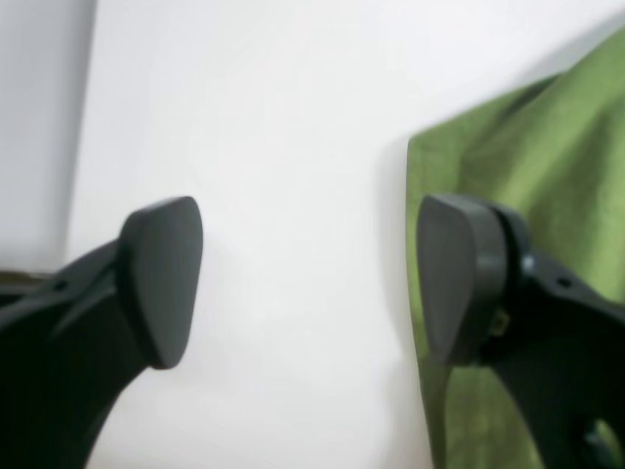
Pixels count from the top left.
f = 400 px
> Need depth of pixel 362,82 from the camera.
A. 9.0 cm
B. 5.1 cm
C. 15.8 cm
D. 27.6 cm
D. 27.6 cm
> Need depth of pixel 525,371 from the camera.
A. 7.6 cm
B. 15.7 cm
A. 7.6 cm
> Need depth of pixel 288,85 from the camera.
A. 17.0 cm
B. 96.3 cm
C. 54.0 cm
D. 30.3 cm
D. 30.3 cm
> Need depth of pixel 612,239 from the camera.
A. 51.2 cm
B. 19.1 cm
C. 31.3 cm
B. 19.1 cm
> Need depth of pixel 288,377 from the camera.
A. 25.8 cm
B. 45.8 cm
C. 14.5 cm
A. 25.8 cm
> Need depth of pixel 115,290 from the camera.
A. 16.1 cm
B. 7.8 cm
B. 7.8 cm
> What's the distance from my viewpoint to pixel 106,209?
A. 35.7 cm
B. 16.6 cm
A. 35.7 cm
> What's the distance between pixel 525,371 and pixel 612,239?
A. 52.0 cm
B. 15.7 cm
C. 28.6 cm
B. 15.7 cm
